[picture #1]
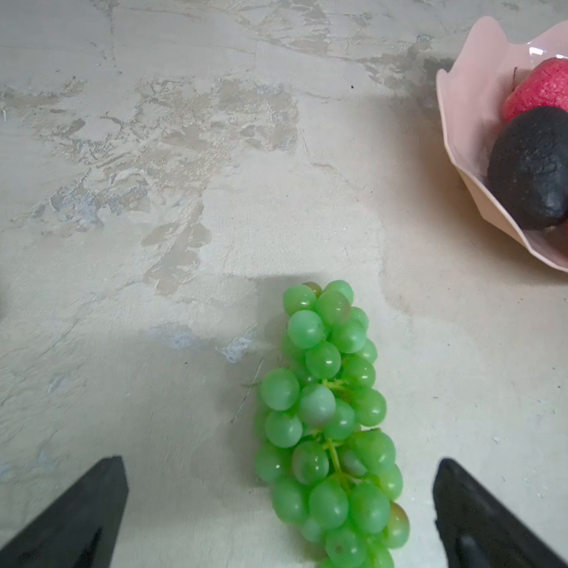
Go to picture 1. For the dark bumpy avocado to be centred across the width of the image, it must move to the left.
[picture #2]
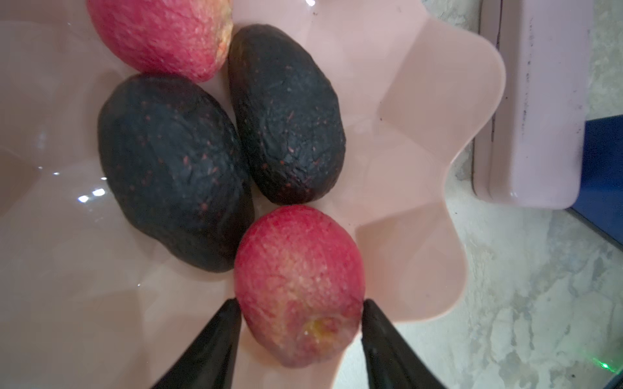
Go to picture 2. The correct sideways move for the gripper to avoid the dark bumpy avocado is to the right.
